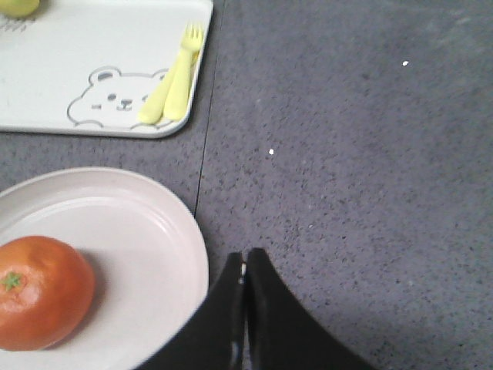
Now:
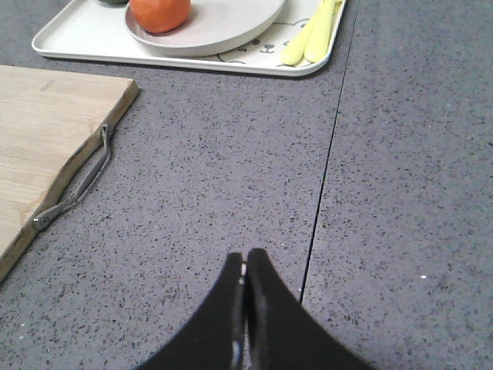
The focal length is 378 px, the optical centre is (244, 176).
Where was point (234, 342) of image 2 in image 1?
on the gripper
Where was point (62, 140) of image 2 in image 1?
out of view
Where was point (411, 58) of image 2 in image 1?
[269, 112]
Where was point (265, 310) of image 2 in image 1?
on the gripper
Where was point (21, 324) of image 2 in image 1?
out of view
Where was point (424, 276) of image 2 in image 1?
hidden
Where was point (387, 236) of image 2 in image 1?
hidden
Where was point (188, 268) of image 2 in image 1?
out of view
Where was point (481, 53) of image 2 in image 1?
[329, 104]
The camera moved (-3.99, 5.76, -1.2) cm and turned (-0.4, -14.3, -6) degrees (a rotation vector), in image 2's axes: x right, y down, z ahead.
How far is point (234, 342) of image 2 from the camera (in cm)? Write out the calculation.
In image 1: it moves with the camera, so can't triangulate
Estimated depth ≈ 6.9 cm
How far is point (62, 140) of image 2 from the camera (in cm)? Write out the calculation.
In image 1: out of view, so can't triangulate
Estimated depth ≈ 35.7 cm
